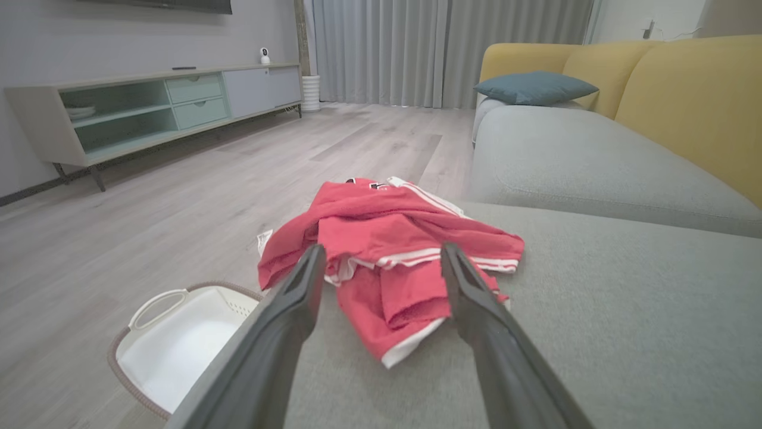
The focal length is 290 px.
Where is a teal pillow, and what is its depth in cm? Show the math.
Location: (538, 88)
Opposite edges: (474, 88), (597, 88)
Span in the image = 597 - 474 = 123 px
Physical span ≈ 65.5 cm
Distance = focal length · physical span / span in the image = 290 · 65.5 / 123 = 154.4 cm
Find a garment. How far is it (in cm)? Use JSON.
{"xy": [382, 225], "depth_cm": 27.6}
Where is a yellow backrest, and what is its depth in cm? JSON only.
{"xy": [692, 97], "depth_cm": 85.6}
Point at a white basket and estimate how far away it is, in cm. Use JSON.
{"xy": [165, 349], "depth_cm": 56.5}
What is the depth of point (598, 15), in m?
2.545
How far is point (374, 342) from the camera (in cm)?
20.6
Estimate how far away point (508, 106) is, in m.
1.448
